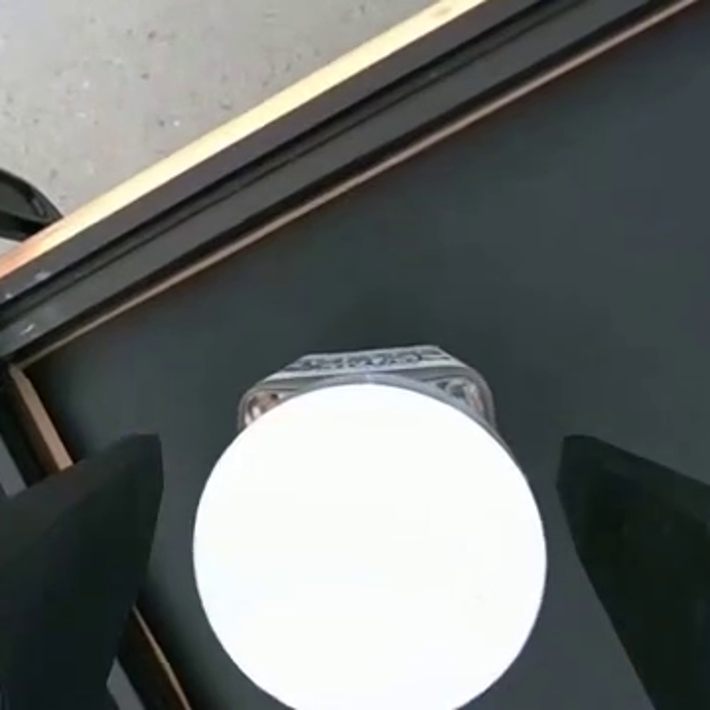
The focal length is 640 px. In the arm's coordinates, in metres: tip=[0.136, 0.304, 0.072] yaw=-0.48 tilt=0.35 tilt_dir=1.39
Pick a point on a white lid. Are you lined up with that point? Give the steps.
White lid: at (371, 541)
Going straight down, the gripper lands at: (360, 473)
Error right in the picture ≈ 0.001 m
Error up in the picture ≈ -0.003 m
Picture right, in the arm's axes = (cos(yaw), sin(yaw)) = (cos(-0.48), sin(-0.48)) = (0.887, -0.462)
Picture up, in the arm's axes = (-sin(yaw), cos(yaw)) = (0.462, 0.887)
Move = error right × picture right + error up × picture up = 0.001 × (0.887, -0.462) + (-0.003) × (0.462, 0.887) = (0.000, -0.003) m
Target = tip + move = (0.136, 0.304) + (0.000, -0.003) = (0.136, 0.301) m
Length of the move = √(0.000² + (-0.003)²) = 0.003 m
Lined up (within 0.02 m)? 0.003 < 0.02, so yes
